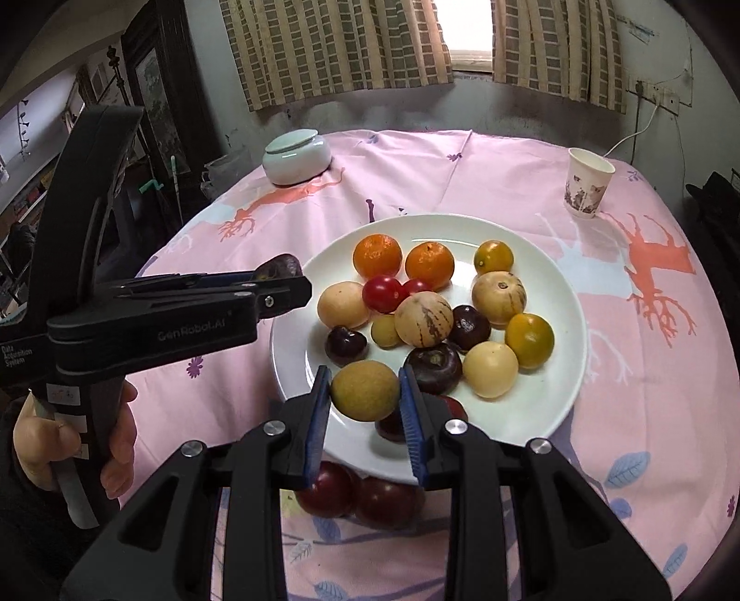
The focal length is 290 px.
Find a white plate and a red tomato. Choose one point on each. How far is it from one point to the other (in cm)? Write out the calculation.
White plate: at (533, 409), depth ≈ 16.2 cm
Red tomato: at (384, 293), depth ≈ 21.6 cm
Offset in the image plane ≈ 13.0 cm
Depth offset = 21.6 − 16.2 = 5.4 cm
Straight-line distance = √(offset in the image plane² + depth offset²) = √(13.0² + 5.4²) = 14.1 cm
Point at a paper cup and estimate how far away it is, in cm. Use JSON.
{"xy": [589, 174], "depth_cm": 24.8}
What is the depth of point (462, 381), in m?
0.197
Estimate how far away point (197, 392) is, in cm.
23.7
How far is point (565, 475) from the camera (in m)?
0.049
